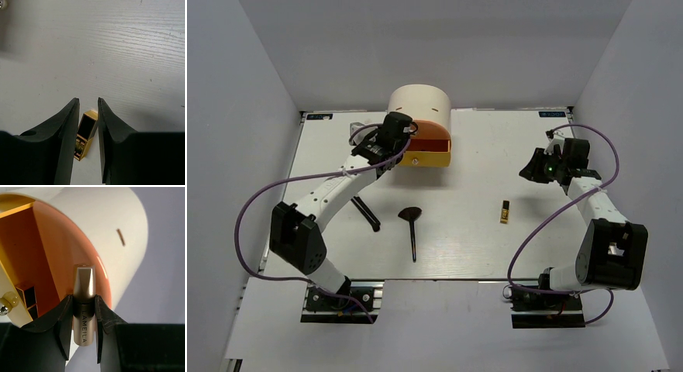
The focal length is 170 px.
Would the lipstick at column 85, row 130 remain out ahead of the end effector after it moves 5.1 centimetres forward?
No.

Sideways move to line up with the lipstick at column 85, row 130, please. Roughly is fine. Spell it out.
One centimetre to the left.

